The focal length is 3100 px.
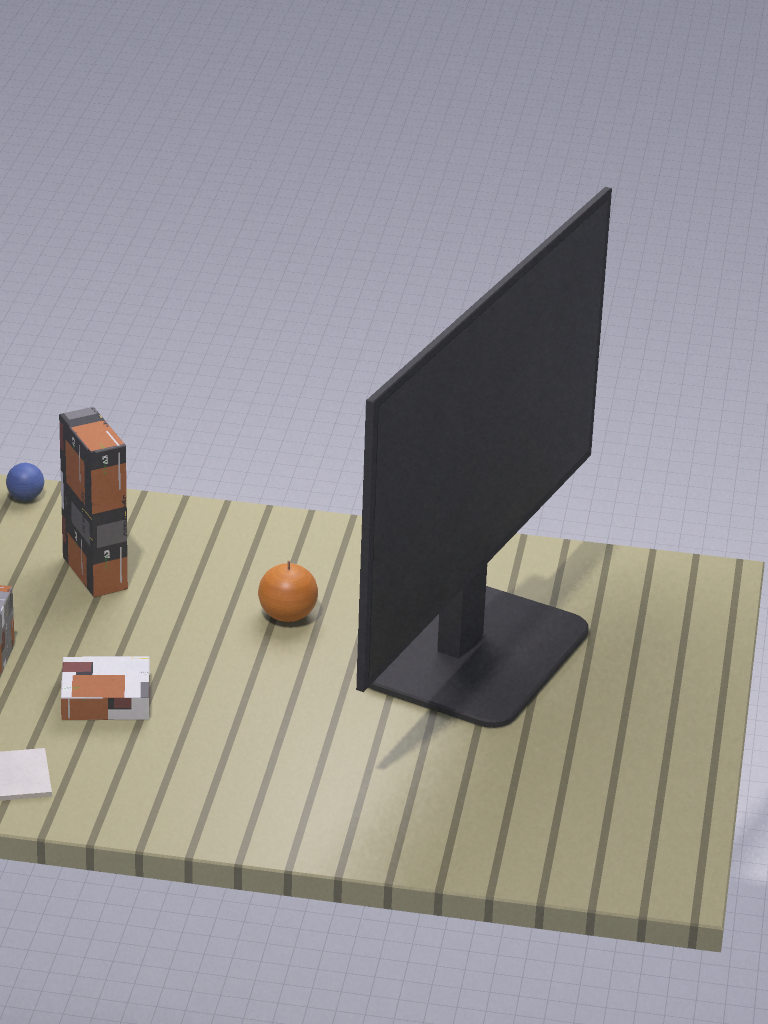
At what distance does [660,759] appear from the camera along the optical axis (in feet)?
9.92

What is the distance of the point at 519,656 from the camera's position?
3.15 metres

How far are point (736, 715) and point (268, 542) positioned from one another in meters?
0.56

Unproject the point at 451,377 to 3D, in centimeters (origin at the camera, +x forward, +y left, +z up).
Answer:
(289.1, -6.3, 12.6)

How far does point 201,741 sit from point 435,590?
0.27 m

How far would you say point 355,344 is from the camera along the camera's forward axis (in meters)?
5.19

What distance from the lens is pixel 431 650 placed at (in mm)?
3152

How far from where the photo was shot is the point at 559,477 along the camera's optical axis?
322.9 cm

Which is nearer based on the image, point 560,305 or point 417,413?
point 417,413

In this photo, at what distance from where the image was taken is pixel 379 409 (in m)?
2.76

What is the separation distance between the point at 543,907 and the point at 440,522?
38.9cm

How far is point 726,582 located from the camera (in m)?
3.30

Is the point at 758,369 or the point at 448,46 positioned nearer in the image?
the point at 758,369

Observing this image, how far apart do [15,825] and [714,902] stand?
65.4cm

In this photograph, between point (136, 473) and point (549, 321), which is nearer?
point (549, 321)

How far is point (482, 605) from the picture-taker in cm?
315.9

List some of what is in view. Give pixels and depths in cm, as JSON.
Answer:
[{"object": "ball", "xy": [25, 481], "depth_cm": 336.5}, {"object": "box", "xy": [105, 688], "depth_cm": 304.7}]

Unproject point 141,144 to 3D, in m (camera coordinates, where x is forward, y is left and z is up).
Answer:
(5.826, 0.456, 0.691)
